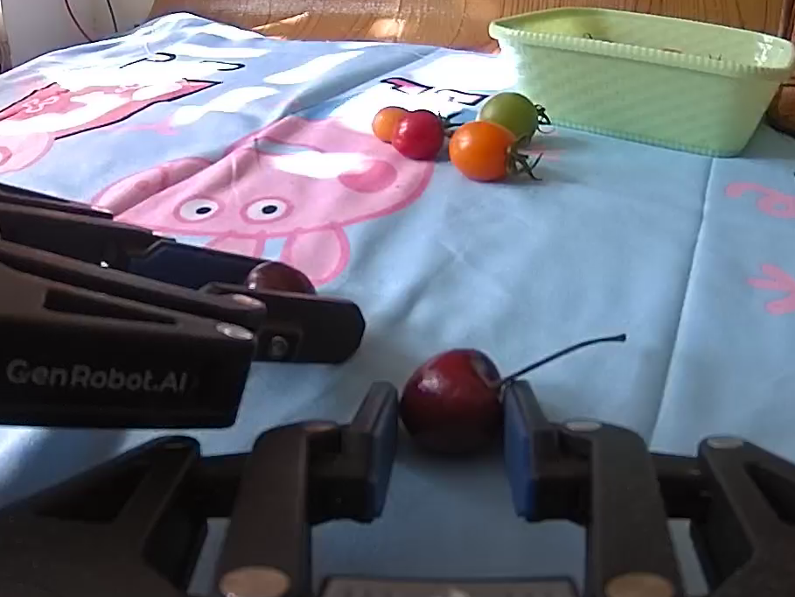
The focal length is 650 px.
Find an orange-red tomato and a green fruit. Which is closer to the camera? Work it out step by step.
Orange-red tomato: pixel (478, 150), depth ~ 28.7 cm
Green fruit: pixel (512, 110), depth ~ 32.1 cm
Depths: 28.7 < 32.1
Closer to the camera: orange-red tomato
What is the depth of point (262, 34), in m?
0.620
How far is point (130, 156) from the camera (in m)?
0.338
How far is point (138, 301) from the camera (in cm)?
12.3
